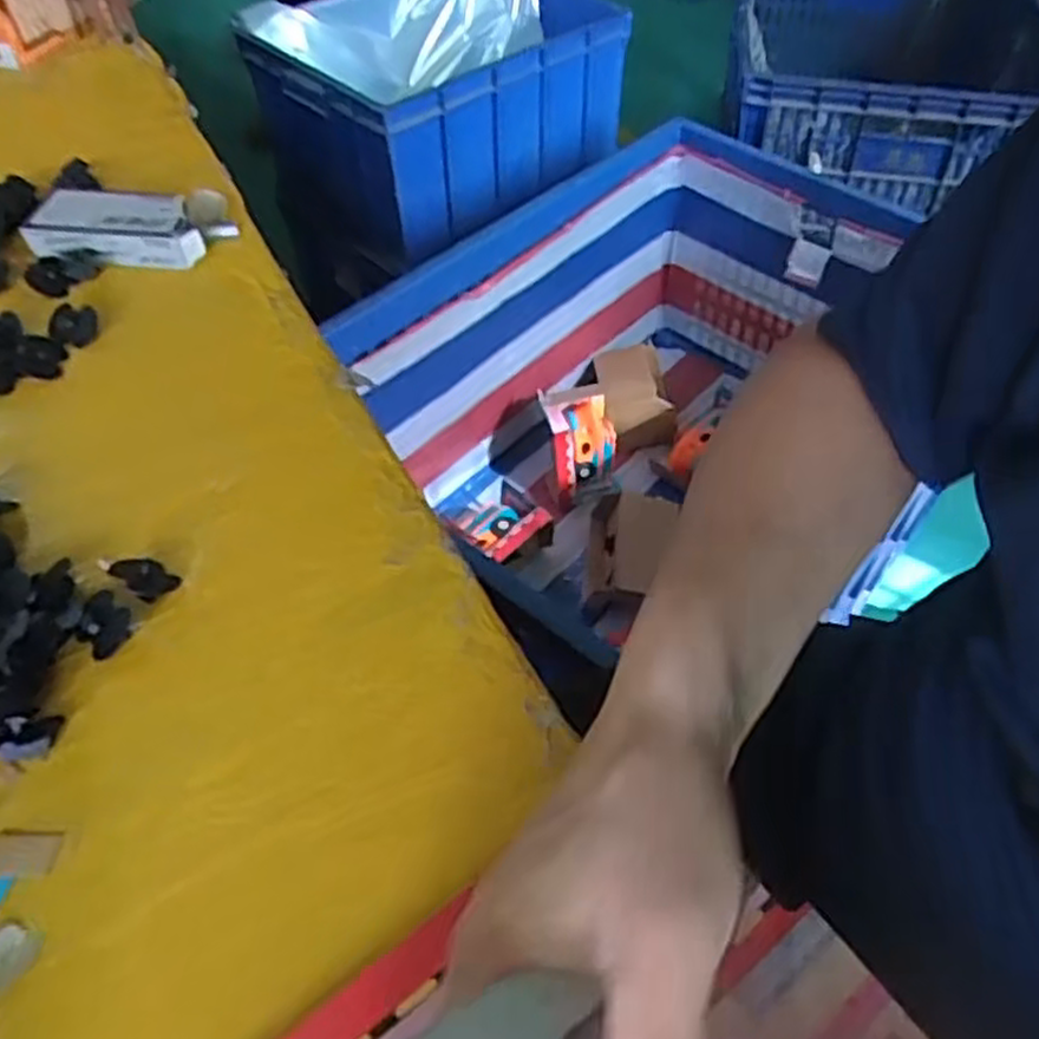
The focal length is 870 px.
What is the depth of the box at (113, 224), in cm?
62.9
